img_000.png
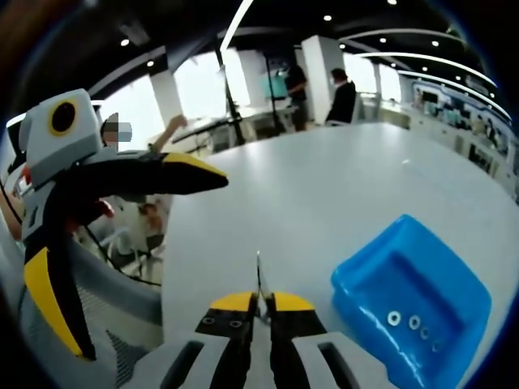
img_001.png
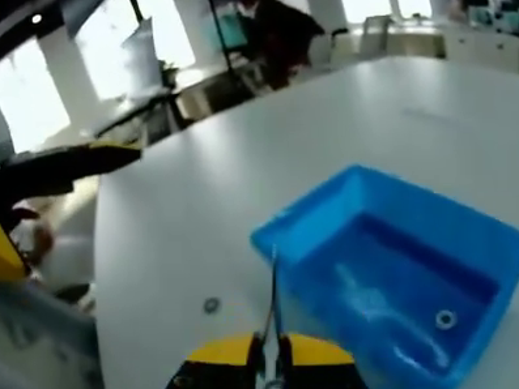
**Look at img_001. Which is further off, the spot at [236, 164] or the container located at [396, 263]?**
The spot at [236, 164].

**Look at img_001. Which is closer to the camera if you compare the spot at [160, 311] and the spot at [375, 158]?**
The spot at [160, 311].

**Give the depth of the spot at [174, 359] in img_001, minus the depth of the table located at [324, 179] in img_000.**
-15 centimeters.

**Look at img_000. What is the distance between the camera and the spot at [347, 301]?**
10 centimeters.

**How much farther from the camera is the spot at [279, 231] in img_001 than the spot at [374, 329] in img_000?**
13 centimeters.

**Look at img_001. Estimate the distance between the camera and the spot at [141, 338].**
21 centimeters.

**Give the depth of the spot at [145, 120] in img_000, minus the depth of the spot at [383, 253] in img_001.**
268 centimeters.

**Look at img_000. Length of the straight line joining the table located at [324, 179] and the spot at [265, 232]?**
18 centimeters.

